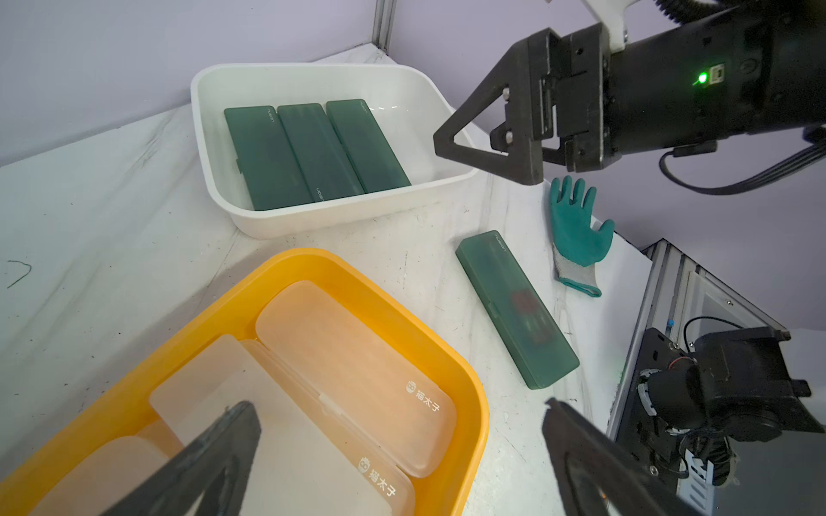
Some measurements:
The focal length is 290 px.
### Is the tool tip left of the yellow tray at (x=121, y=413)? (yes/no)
no

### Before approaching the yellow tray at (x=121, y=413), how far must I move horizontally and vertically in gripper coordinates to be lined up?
left 20.5 cm / down 10.2 cm

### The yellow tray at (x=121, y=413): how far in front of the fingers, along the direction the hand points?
7.5 cm

